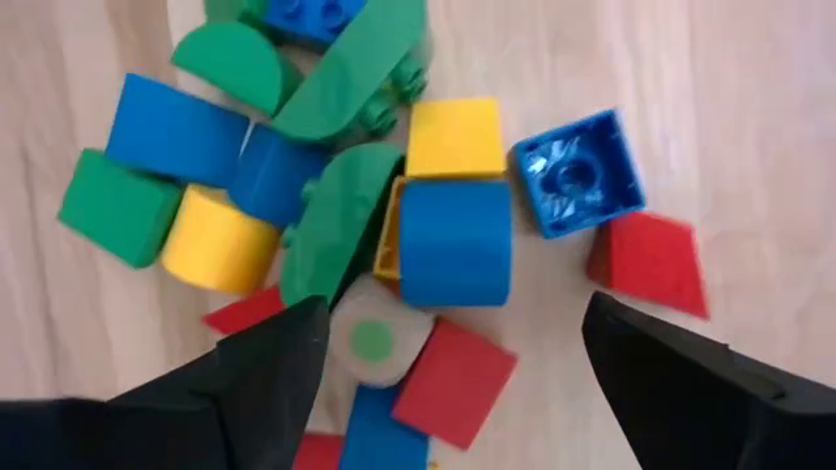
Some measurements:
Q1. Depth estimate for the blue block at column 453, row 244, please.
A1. approximately 116 mm

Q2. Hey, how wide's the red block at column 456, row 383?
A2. approximately 30 mm

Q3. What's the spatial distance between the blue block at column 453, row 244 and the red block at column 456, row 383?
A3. approximately 54 mm

